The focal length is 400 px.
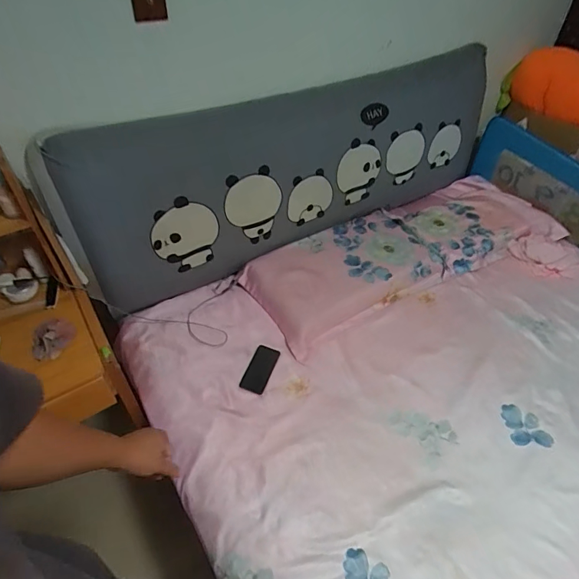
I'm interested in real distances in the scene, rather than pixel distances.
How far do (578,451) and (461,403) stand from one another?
1.007 feet

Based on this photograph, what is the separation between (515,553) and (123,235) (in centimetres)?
131.7

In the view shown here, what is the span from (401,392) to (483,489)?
31.3cm

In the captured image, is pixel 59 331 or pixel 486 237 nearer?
pixel 59 331

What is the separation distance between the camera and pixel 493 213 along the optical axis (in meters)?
1.743

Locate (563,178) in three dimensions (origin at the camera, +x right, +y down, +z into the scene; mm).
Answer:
(1176, -476, 1729)

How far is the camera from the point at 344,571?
0.905 m

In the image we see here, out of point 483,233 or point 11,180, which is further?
point 483,233

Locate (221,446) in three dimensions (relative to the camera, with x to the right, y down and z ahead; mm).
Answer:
(-183, 422, 1083)

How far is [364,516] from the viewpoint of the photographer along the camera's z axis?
0.970 metres

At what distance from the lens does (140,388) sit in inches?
49.70

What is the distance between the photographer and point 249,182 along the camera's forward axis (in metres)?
1.348

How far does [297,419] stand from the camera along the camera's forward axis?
3.764 feet

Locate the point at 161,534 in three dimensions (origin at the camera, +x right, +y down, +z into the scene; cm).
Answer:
(-39.0, 74.9, 123.3)

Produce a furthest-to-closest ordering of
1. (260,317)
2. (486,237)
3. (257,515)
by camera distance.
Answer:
(486,237) → (260,317) → (257,515)

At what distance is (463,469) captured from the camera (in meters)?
1.060

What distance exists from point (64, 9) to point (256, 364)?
98.2 centimetres

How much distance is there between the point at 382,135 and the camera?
5.069 ft

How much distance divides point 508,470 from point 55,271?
1353mm

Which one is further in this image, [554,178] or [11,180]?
[554,178]

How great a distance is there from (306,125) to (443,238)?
737 mm

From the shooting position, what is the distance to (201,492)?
3.311 ft

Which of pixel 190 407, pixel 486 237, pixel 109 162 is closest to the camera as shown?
pixel 109 162
